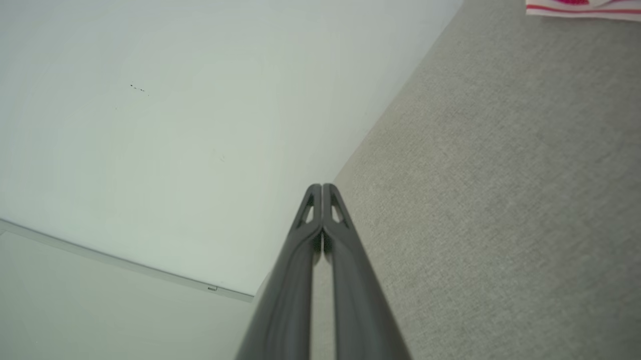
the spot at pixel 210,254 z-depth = 92.8 centimetres
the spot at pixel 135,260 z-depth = 96.2 centimetres
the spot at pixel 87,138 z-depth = 68.0 centimetres
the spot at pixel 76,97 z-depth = 61.8 centimetres
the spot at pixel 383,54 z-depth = 55.2 centimetres
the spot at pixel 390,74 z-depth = 57.4 centimetres
